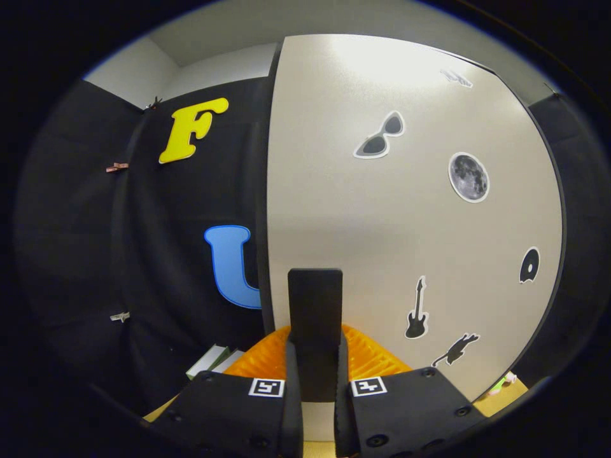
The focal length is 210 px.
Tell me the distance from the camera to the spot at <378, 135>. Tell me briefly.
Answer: Roughly 0.139 m.
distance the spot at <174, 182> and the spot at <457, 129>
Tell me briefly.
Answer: About 0.811 m apart.
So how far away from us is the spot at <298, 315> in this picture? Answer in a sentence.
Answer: That's 0.112 m.
